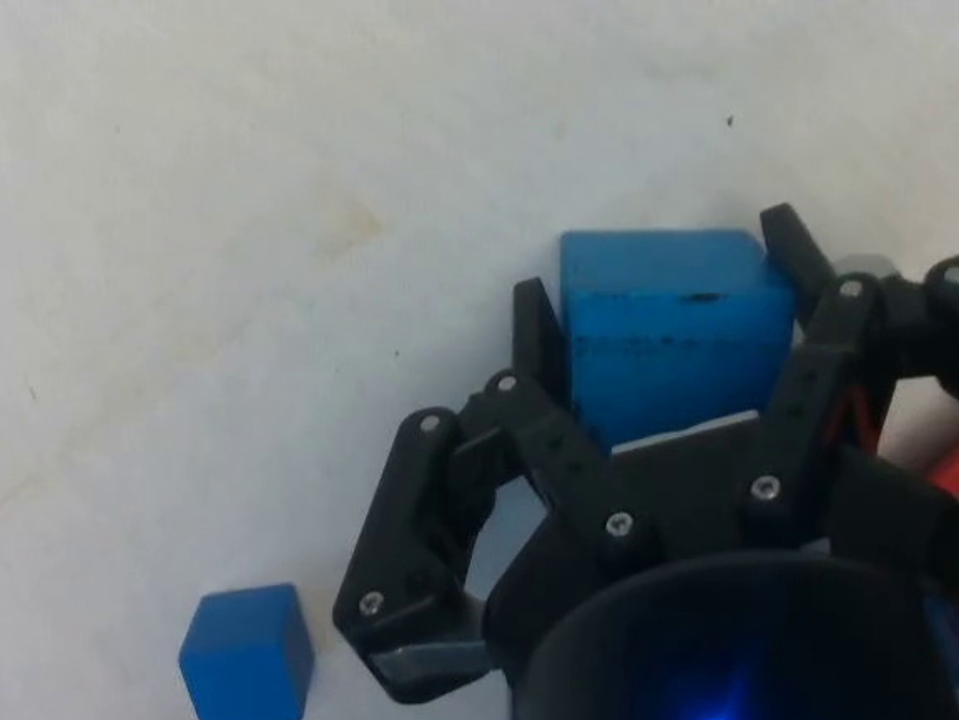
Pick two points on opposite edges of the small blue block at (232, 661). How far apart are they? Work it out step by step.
True size ≈ 3.9 cm
Endpoints: (182, 670), (312, 649)
Apparent size = √((312 - 182)² + (670 - 649)²) = 132 px
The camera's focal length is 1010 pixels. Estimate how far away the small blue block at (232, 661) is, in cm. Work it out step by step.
Distance from the camera = focal length × true size / apparent size = 1010 × 3.9 / 132 = 29.8 cm
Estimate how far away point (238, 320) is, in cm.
27.0
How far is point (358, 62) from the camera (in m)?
0.24
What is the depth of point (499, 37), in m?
0.24
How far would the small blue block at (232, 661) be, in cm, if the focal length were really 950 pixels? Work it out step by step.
Distance from the camera = focal length × true size / apparent size = 950 × 3.9 / 132 = 28.1 cm
